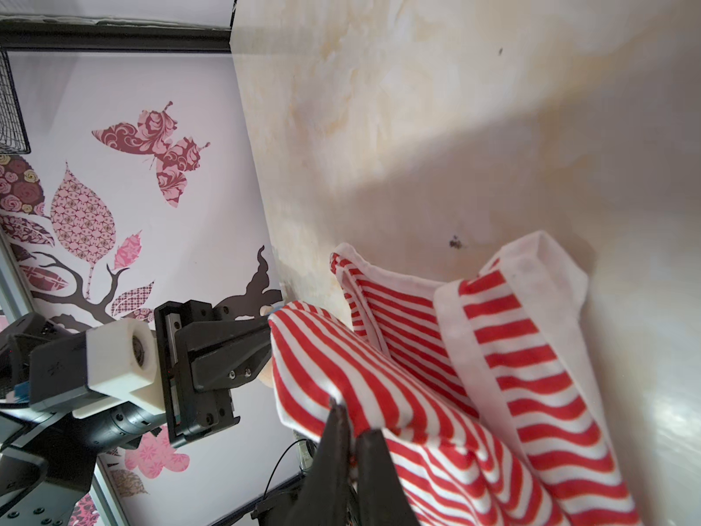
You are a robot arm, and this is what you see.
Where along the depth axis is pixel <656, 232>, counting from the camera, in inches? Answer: Around 3.2 in.
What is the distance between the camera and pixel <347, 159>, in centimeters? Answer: 24.0 cm or so.
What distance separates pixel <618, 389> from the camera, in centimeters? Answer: Depth: 9.9 cm.
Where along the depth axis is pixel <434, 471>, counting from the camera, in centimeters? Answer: It's roughly 11.6 cm from the lens.
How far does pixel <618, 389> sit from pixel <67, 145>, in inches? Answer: Close to 30.7 in.
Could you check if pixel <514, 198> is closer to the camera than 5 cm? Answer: No
